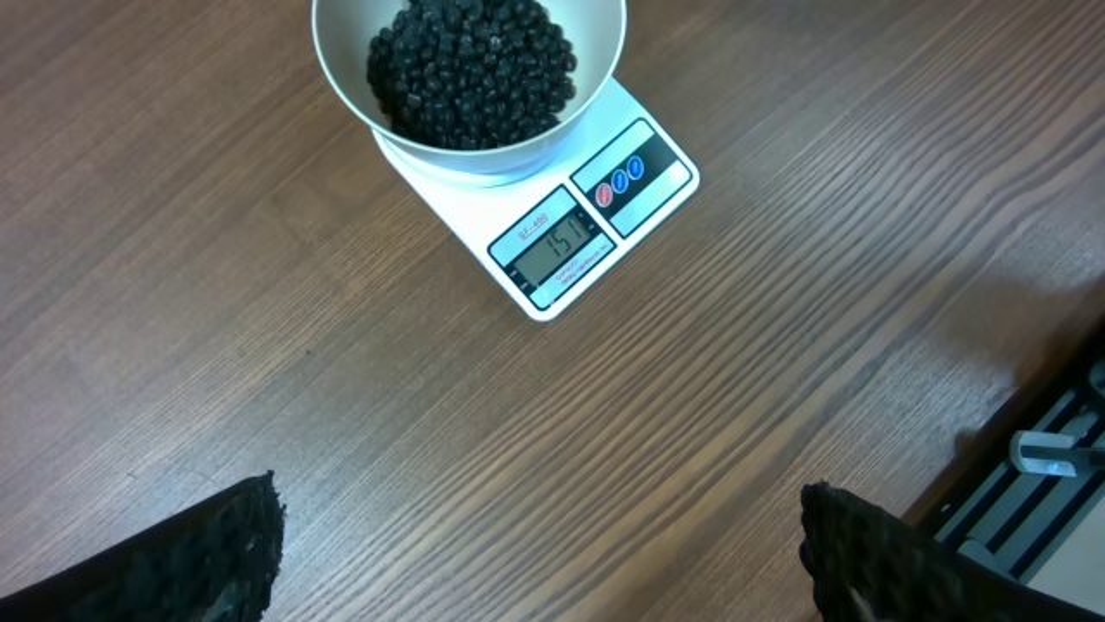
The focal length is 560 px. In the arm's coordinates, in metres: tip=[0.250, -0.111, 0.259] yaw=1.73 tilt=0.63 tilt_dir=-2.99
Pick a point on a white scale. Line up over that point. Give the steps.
White scale: pixel (555, 225)
Spot straight below the gripper: (549, 435)
Gap right in the picture ≈ 0.002 m
Gap up in the picture ≈ 0.134 m
Picture right, in the arm's axes = (cos(yaw), sin(yaw)) = (cos(1.73), sin(1.73)) = (-0.159, 0.987)
Picture up, in the arm's axes = (-sin(yaw), cos(yaw)) = (-0.987, -0.159)
Move = gap right × picture right + gap up × picture up = 0.002 × (-0.159, 0.987) + 0.134 × (-0.987, -0.159) = (-0.133, -0.019) m
New position = tip + move = (0.250, -0.111) + (-0.133, -0.019) = (0.117, -0.130) m
Distance to move = √((-0.133)² + (-0.019)²) = 0.134 m
Lined up before the move (within 0.02 m)? 0.134 ≥ 0.02, so no
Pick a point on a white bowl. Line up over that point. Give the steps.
White bowl: pixel (342, 59)
Spot straight below the gripper: (549, 435)
Gap right in the picture ≈ -0.119 m
Gap up in the picture ≈ 0.207 m
Picture right, in the arm's axes = (cos(yaw), sin(yaw)) = (cos(1.73), sin(1.73)) = (-0.159, 0.987)
Picture up, in the arm's axes = (-sin(yaw), cos(yaw)) = (-0.987, -0.159)
Move = gap right × picture right + gap up × picture up = -0.119 × (-0.159, 0.987) + 0.207 × (-0.987, -0.159) = (-0.185, -0.150) m
New position = tip + move = (0.250, -0.111) + (-0.185, -0.150) = (0.065, -0.261) m
Distance to move = √((-0.185)² + (-0.150)²) = 0.238 m
Lined up before the move (within 0.02 m)? 0.238 ≥ 0.02, so no
